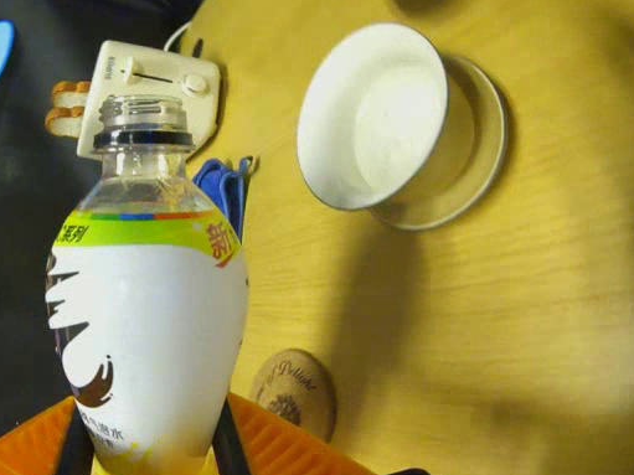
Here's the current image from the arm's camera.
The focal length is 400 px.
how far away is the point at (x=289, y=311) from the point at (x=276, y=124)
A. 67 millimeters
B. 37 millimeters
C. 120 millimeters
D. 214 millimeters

D

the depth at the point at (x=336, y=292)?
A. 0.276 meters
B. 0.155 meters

A

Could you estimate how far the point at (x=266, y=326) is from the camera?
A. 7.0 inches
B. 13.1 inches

B

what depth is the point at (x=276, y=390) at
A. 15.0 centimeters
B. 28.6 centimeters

B

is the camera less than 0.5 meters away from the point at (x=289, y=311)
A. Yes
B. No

A

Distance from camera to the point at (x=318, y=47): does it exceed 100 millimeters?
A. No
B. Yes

B

